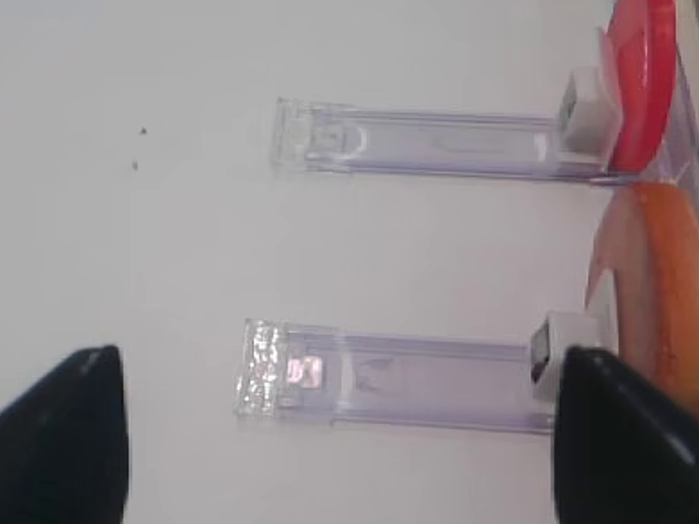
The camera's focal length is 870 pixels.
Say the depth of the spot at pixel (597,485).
10.5 centimetres

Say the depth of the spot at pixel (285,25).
43.3 centimetres

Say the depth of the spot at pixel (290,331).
34.8 centimetres

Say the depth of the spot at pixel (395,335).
34.7 centimetres

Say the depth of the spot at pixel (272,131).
39.9 centimetres

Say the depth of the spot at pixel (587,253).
36.6 centimetres

